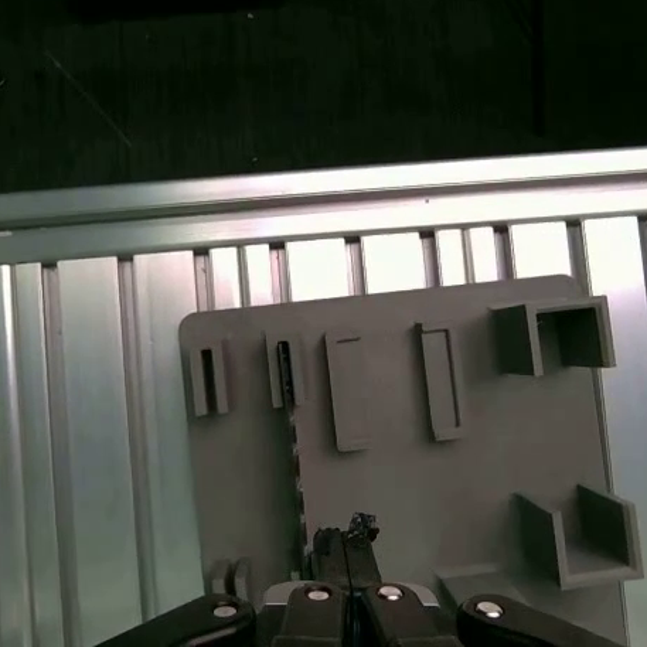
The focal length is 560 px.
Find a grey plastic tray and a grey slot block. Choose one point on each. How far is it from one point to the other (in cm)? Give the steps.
Grey plastic tray: pixel (441, 405), depth ≈ 27.4 cm
Grey slot block: pixel (595, 548), depth ≈ 26.5 cm
Offset in the image plane ≈ 9.9 cm
Depth offset = 27.4 - 26.5 = 0.9 cm
Total distance = sqrt(offset in the image plane^2 + depth offset^2) = sqrt(9.9^2 + 0.9^2) = 9.9 cm
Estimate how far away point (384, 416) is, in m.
0.28
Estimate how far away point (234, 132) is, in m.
1.11
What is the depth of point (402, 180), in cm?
29.4
